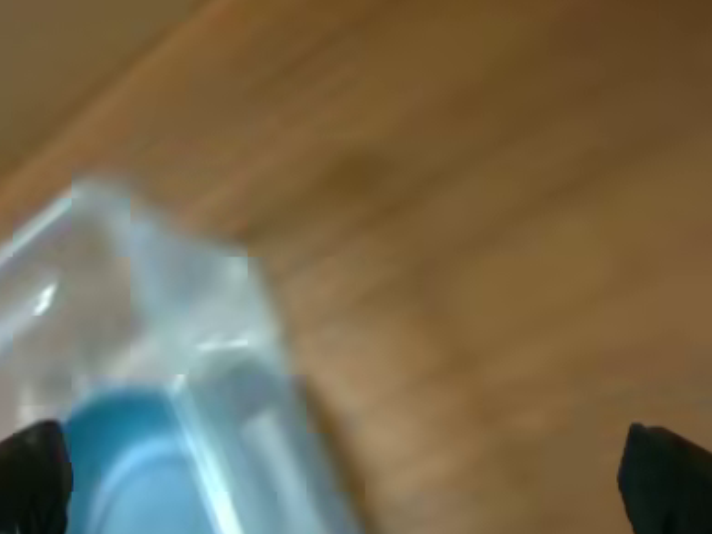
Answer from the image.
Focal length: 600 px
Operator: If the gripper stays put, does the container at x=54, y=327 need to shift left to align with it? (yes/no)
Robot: no
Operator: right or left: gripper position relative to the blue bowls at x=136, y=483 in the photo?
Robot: right
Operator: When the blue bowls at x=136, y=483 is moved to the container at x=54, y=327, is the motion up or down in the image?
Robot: up
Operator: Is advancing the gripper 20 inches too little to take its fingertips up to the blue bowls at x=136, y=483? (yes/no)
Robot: no
